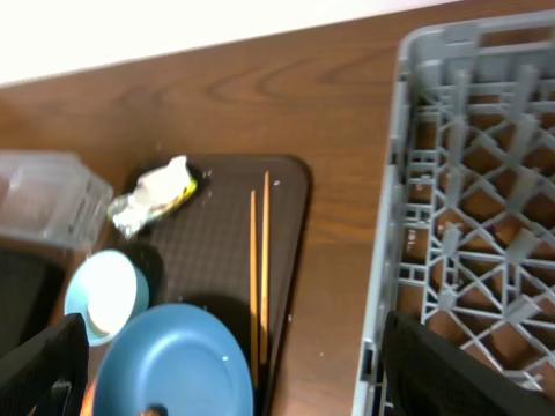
The large blue dish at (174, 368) lies ahead of the gripper tips, along the gripper axis, by 25.9 cm.
Aligning the fingers with the large blue dish, as seen in the wrist camera, takes a vertical move of 29.6 cm down.
The left/right gap between the gripper fingers and the large blue dish measures 8.0 cm left.
